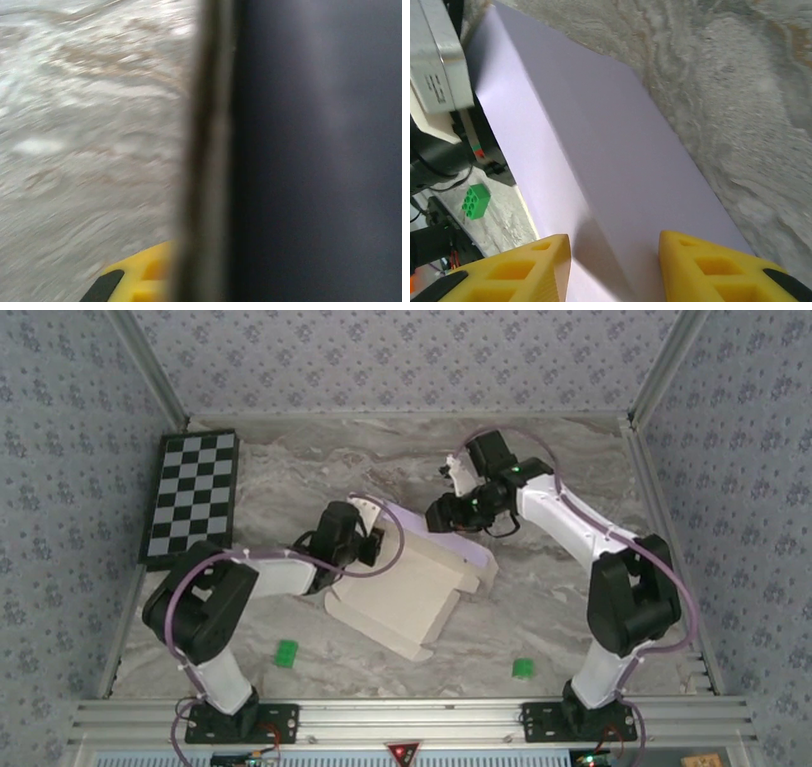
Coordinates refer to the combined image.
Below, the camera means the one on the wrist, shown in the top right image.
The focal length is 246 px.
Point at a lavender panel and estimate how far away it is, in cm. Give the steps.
Pixel: (598, 144)
Edge pixels: (486, 13), (661, 277)
Apparent size = √((661 − 486)² + (277 − 13)²) = 317 px
Actual size ≈ 14.1 cm
Depth = focal length × actual size / apparent size = 246 × 14.1 / 317 = 10.9 cm
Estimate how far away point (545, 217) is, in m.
0.107
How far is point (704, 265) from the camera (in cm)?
7.2
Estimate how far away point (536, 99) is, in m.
0.103
